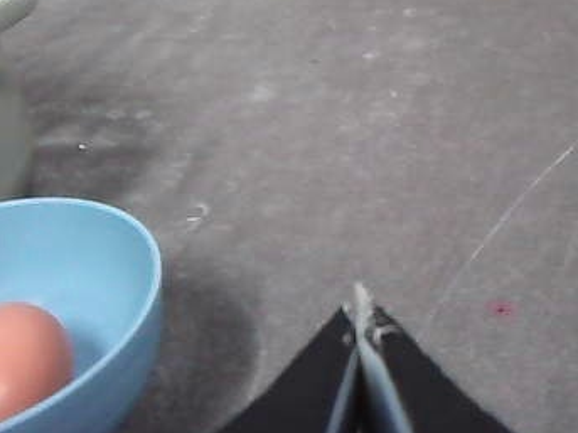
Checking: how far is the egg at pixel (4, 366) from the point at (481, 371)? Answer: 0.17 meters
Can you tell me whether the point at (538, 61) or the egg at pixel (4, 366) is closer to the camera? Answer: the egg at pixel (4, 366)
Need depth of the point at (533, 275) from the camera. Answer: 0.32 meters
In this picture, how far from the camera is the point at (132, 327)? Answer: 0.24 meters
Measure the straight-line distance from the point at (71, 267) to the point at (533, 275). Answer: 0.19 meters
